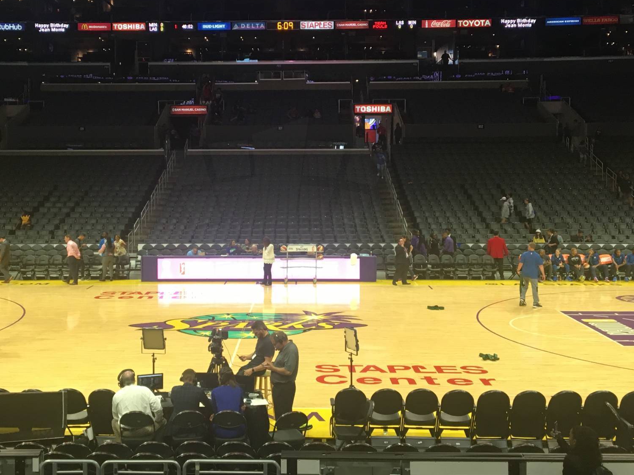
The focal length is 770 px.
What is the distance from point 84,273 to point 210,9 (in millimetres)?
22493

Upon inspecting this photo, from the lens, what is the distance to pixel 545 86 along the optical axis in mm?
39641

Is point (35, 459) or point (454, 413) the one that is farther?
point (454, 413)

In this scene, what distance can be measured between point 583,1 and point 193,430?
133ft

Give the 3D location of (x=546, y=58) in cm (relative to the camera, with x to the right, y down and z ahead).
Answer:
(1229, -965, 4144)

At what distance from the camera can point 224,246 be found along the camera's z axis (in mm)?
25281

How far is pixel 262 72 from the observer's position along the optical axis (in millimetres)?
41564

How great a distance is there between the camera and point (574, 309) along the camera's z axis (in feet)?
62.5

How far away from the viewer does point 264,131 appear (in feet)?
120

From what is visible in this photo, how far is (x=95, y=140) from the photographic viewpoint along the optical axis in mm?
35459

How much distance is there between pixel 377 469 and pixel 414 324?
1037cm

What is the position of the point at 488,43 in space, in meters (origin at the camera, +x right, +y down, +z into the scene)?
(9.79, -11.13, 44.08)

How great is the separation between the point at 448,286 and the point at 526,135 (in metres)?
15.0

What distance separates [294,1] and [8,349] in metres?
33.5

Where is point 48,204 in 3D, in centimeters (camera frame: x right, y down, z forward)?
(-1019, -124, 2865)

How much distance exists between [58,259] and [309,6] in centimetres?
2466

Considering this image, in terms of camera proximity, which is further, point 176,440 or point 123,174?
point 123,174

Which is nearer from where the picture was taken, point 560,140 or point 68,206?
point 68,206

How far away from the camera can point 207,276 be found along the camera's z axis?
968 inches

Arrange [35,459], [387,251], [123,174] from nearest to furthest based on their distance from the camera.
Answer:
[35,459] → [387,251] → [123,174]

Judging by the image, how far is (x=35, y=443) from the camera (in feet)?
27.4

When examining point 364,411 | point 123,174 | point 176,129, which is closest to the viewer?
point 364,411

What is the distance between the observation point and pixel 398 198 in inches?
1206
